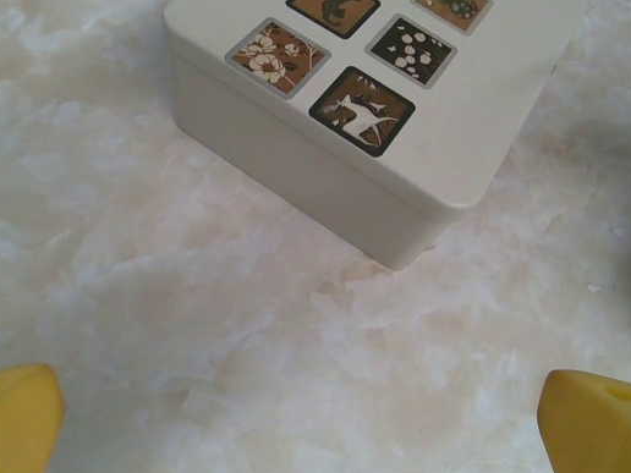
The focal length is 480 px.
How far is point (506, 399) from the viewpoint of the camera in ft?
0.873

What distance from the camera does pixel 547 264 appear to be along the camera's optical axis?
0.308 metres

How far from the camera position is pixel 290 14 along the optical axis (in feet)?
0.787

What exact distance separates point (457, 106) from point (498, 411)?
0.528ft

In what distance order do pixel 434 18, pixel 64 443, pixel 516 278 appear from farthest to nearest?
pixel 516 278 > pixel 434 18 > pixel 64 443

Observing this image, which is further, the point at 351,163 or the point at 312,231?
the point at 312,231

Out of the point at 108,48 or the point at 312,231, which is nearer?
the point at 312,231

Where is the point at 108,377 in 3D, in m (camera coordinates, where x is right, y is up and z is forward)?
(-0.101, -0.069, 0.232)

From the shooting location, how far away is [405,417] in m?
0.252

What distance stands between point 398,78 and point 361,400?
6.43 inches

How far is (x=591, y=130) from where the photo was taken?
366 mm

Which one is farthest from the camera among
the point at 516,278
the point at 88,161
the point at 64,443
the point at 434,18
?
the point at 516,278

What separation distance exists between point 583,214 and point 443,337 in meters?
0.143

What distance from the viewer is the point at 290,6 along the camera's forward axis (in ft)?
0.796

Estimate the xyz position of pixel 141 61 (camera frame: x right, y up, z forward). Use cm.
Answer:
(-11.8, 11.8, 31.5)

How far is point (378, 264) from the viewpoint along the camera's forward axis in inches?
11.24

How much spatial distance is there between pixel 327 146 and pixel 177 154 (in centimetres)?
11.3

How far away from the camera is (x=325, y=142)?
0.222 meters

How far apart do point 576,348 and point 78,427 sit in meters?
0.271

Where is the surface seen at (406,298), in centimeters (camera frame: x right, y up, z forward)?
(5.2, -3.5, 28.0)

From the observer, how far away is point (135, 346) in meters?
0.241

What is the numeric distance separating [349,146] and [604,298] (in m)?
0.203

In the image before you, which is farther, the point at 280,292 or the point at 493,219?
the point at 493,219
